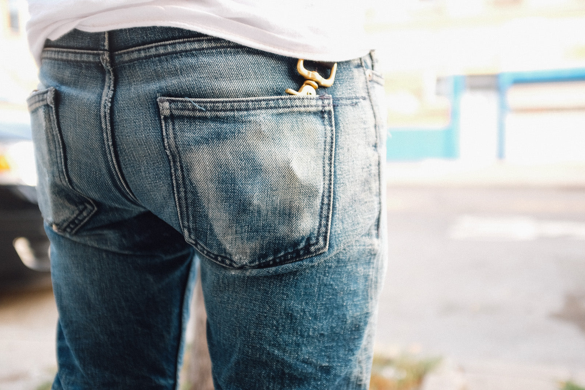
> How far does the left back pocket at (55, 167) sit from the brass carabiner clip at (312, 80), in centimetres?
26.1 cm
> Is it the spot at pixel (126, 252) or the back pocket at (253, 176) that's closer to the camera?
the back pocket at (253, 176)
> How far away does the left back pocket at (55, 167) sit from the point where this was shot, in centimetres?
67.8 cm
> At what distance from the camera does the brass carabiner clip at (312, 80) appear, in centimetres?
62.3 cm
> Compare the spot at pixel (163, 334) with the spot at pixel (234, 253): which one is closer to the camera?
the spot at pixel (234, 253)
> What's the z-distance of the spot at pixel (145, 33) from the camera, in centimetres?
61.8 cm
